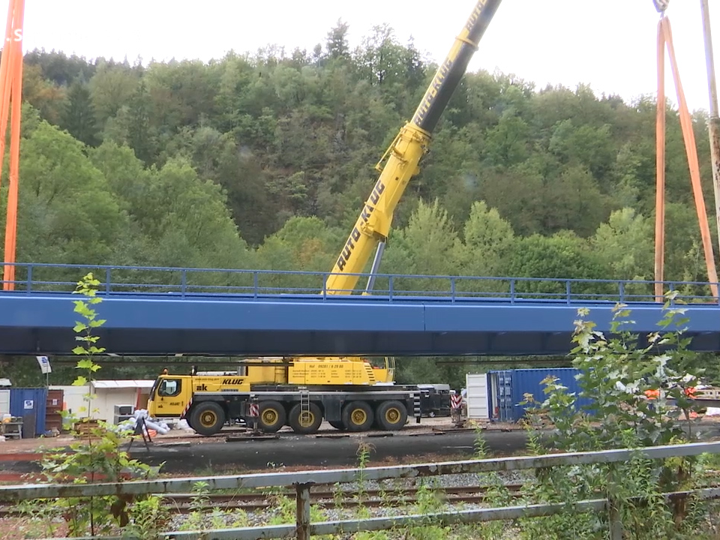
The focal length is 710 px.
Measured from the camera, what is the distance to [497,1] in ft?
57.5

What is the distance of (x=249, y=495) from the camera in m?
11.0

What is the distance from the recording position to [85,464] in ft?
14.7

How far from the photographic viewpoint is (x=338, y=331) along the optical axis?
14.9m

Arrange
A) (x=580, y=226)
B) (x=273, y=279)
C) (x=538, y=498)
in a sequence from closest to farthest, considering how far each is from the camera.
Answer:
(x=538, y=498) → (x=273, y=279) → (x=580, y=226)

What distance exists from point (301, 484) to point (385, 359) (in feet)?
67.7

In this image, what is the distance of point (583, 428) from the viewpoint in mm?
5842

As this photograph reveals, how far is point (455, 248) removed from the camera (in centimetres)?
5381

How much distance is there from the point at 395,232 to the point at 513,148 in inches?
1111

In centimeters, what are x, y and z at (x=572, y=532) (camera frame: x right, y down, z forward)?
(156, 193, 519)

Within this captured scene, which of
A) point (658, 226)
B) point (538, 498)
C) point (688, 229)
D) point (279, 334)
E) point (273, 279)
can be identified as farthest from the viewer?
point (688, 229)

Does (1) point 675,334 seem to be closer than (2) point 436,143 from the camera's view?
Yes

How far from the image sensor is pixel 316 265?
5099 centimetres

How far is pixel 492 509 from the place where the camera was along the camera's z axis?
5.05m

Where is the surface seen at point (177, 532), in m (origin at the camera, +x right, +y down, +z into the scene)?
(-1.15, 1.66, 4.47)

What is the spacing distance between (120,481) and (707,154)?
2367 inches

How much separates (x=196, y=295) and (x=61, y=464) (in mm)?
10589

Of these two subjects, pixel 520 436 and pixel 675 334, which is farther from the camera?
pixel 520 436

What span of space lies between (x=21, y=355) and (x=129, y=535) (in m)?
13.0

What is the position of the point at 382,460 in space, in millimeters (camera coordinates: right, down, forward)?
(507, 4213, 15662)

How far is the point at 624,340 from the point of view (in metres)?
6.71

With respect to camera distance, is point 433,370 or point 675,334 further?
point 433,370

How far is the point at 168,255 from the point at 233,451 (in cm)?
2830
